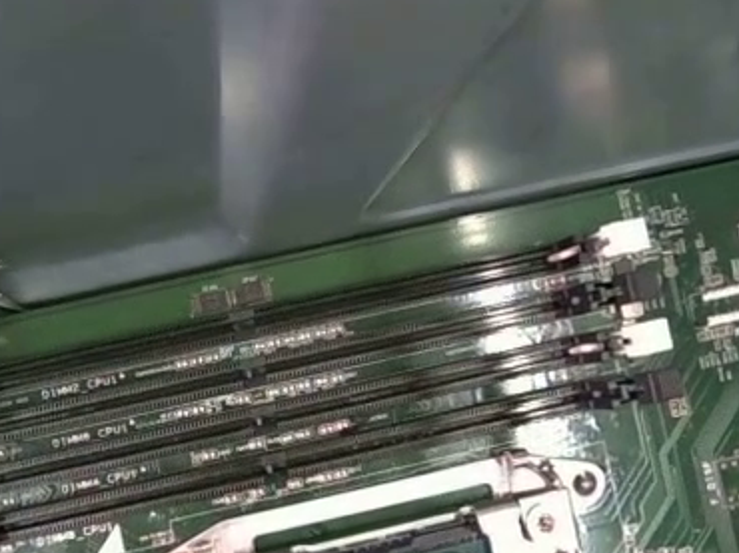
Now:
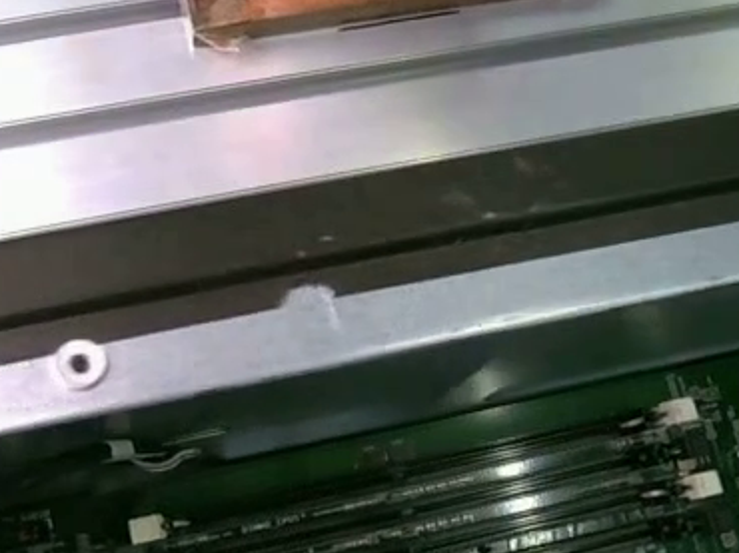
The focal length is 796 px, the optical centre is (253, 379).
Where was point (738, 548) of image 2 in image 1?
[689, 417]
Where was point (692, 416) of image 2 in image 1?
[643, 245]
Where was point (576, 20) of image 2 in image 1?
out of view
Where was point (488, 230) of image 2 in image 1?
moved
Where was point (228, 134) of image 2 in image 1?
out of view
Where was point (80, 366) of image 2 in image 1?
out of view
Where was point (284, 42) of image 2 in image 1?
out of view
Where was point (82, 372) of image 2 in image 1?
out of view
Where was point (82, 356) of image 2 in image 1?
out of view
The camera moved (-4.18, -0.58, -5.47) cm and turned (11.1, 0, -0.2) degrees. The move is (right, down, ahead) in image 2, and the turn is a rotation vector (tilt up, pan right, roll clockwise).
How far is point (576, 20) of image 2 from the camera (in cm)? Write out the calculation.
Match in image 1: out of view, so can't triangulate
Depth ≈ 28.4 cm
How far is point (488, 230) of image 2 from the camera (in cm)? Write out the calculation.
Match in image 1: it moved, so can't triangulate
Depth ≈ 8.0 cm
